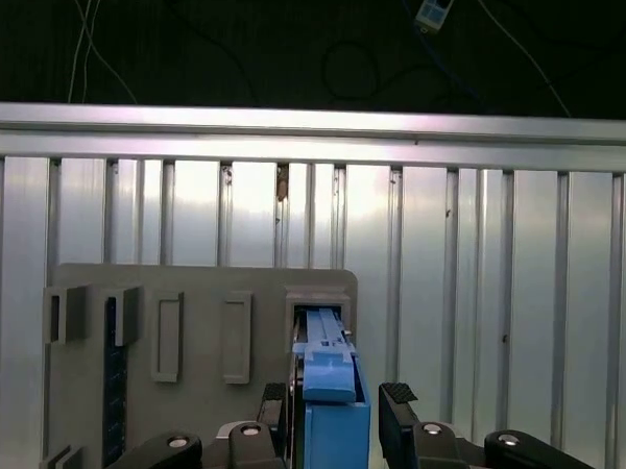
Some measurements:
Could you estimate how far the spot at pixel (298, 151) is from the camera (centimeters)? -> 29.0cm
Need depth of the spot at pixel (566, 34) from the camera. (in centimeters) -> 112.8cm
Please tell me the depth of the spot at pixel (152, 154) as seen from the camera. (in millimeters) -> 288mm
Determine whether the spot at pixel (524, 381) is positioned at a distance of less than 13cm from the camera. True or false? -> False
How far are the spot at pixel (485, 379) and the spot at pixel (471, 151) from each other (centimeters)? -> 16.1cm
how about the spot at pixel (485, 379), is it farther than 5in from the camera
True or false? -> True
